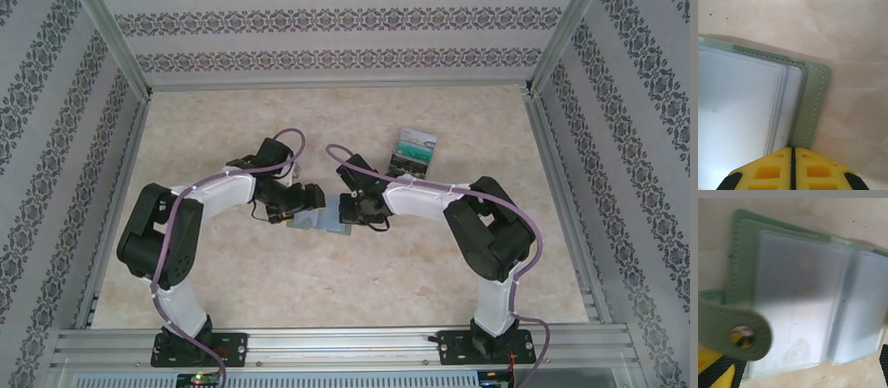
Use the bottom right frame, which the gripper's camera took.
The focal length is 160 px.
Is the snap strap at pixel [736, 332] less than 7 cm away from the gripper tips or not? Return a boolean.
True
